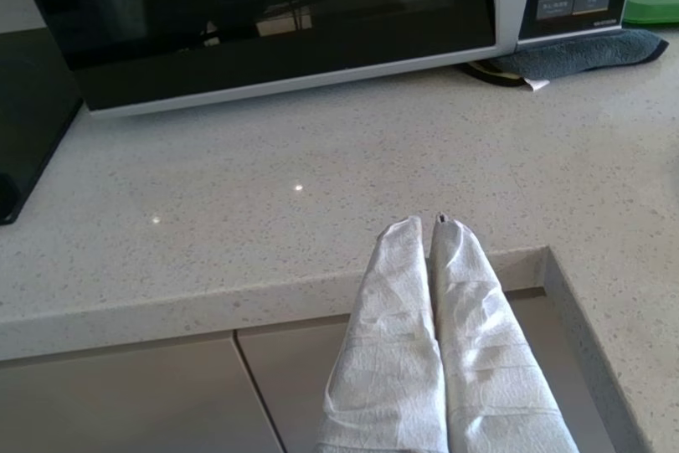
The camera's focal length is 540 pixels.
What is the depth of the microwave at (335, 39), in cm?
45.0
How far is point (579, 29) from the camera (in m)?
0.47
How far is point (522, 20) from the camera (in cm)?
45.0
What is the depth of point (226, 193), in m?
0.41
